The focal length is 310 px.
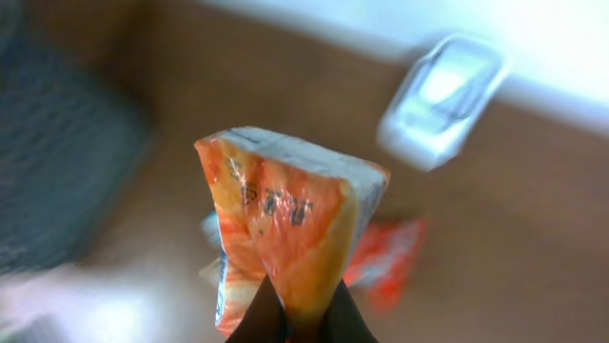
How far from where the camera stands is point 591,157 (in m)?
0.367

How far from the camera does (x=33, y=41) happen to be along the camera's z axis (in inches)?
16.27

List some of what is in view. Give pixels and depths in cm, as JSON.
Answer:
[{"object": "red packet", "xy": [386, 257], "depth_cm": 39.0}, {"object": "grey basket", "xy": [57, 143], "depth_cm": 47.0}, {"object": "orange packet", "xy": [284, 219], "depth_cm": 7.4}, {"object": "white scanner", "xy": [442, 100], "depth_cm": 37.4}]

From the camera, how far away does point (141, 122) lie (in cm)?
61.7

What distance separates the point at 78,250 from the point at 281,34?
1.831 feet

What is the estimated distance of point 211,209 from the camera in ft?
1.678

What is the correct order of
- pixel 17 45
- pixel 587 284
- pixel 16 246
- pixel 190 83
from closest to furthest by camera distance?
pixel 587 284 < pixel 17 45 < pixel 16 246 < pixel 190 83

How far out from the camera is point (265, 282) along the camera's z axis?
0.261 ft

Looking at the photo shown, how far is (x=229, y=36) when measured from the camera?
0.634 metres

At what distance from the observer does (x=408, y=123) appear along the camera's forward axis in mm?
394

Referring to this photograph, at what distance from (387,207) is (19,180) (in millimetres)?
533

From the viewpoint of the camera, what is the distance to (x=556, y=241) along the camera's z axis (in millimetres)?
352

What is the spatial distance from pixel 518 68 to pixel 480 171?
141 millimetres

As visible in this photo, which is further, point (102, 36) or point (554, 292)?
point (102, 36)

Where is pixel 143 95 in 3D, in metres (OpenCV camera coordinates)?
(-0.340, -0.160, 0.659)

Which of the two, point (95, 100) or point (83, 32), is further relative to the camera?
point (83, 32)

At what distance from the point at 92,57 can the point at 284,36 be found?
52.7 cm

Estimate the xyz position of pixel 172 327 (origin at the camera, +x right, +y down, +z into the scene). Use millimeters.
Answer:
(-195, 237, 464)
